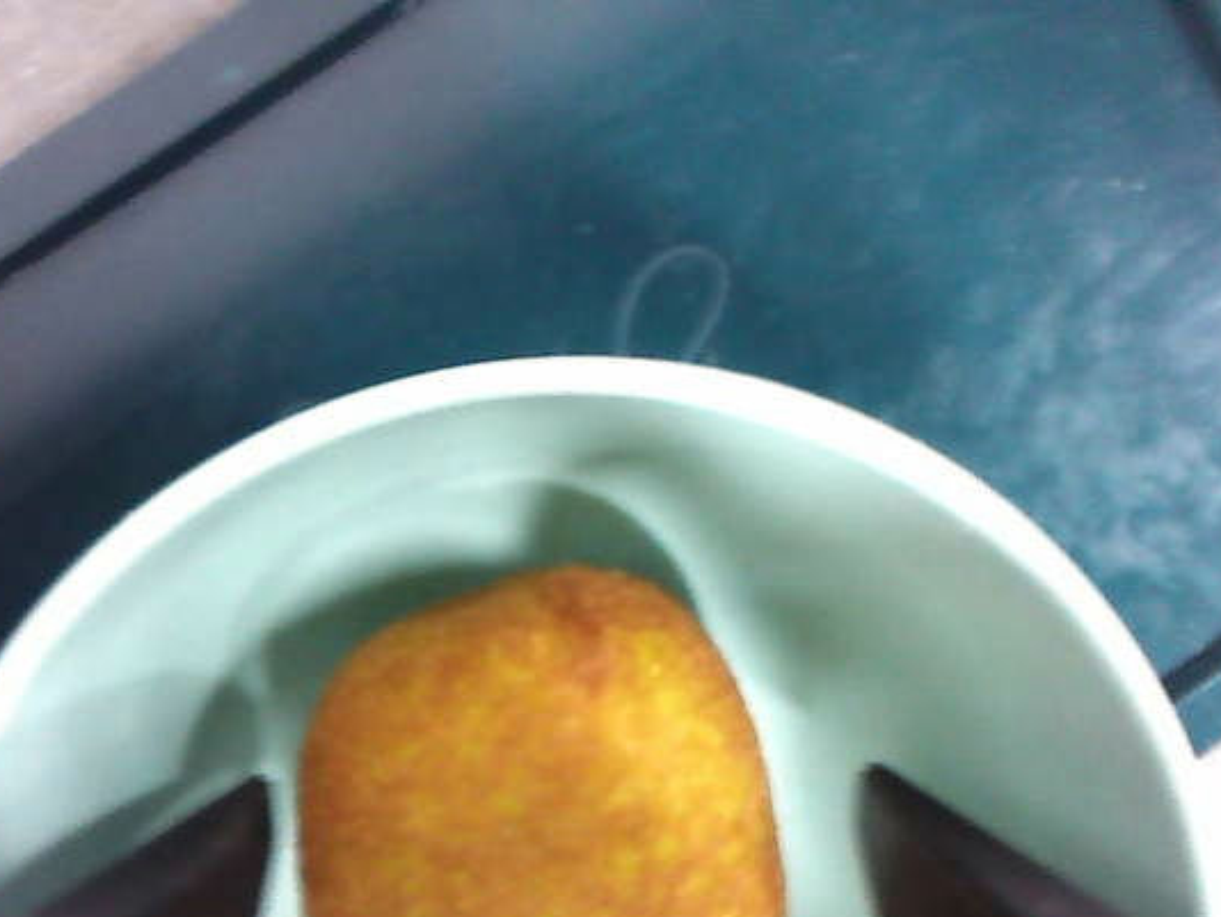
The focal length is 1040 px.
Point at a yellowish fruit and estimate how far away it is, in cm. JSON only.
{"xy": [538, 835], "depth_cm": 10.3}
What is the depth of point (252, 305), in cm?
14.5
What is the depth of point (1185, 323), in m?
0.16
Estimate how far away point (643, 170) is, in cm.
14.8
